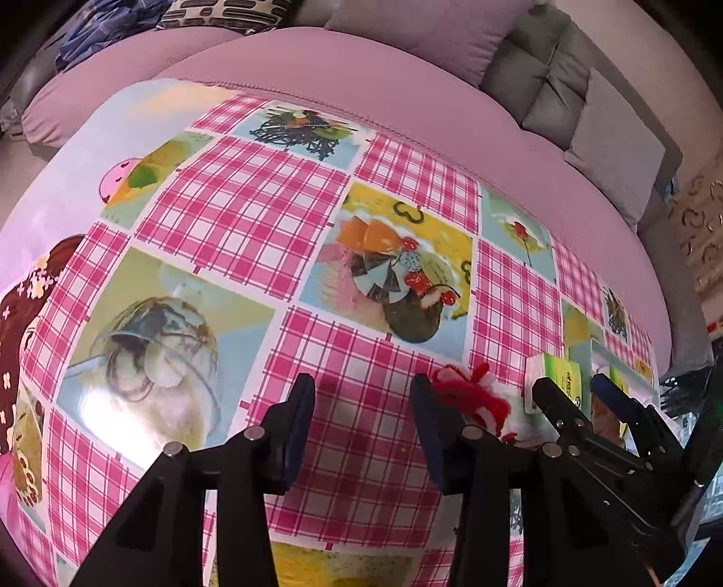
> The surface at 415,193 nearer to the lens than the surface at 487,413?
no
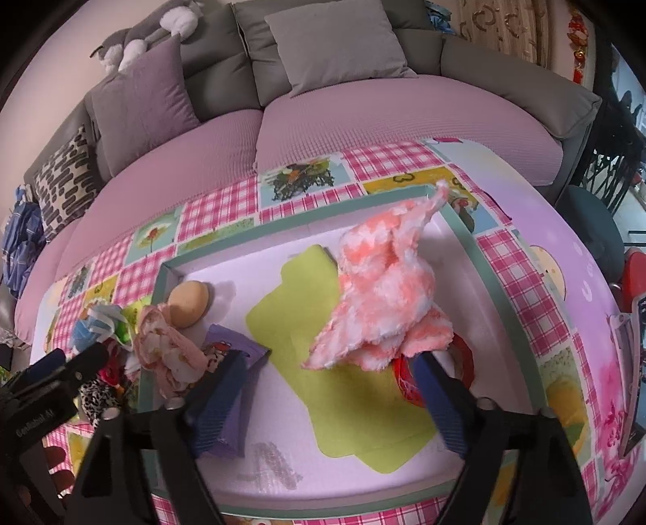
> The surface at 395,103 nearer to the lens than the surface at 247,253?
no
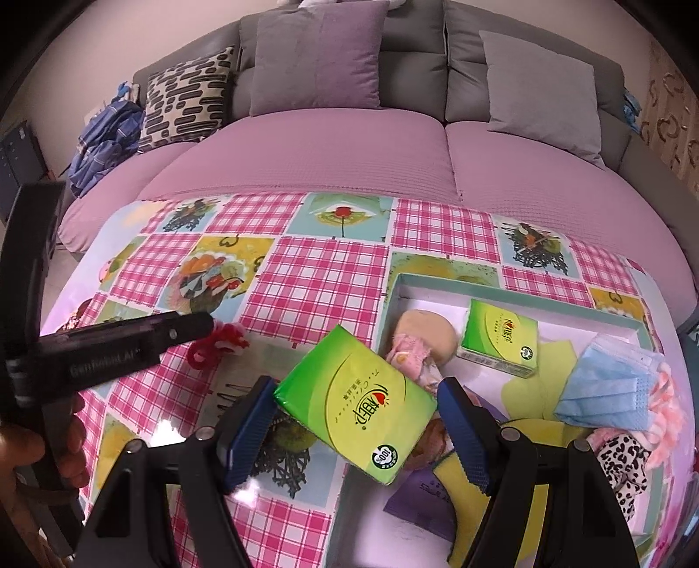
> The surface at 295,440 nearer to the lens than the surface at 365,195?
yes
